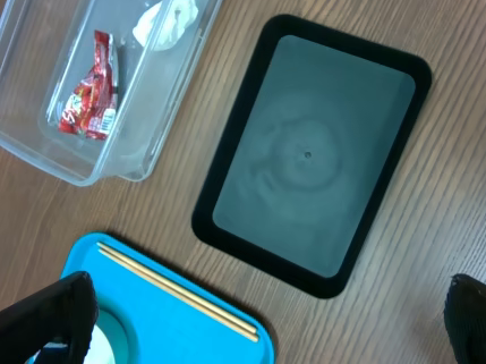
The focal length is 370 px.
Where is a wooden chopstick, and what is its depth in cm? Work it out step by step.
Position in the image: (189, 297)
Edge pixels: (100, 248), (257, 335)
Size in the image = √((257 - 100)² + (335 - 248)²) = 179 px
Physical size ≈ 23.7 cm
Depth = focal length × physical size / size in the image = 370 × 23.7 / 179 = 49.0 cm
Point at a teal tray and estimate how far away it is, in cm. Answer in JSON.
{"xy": [175, 335], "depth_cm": 47.1}
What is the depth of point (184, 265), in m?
0.470
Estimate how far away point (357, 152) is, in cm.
41.7
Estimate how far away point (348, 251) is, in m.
0.420
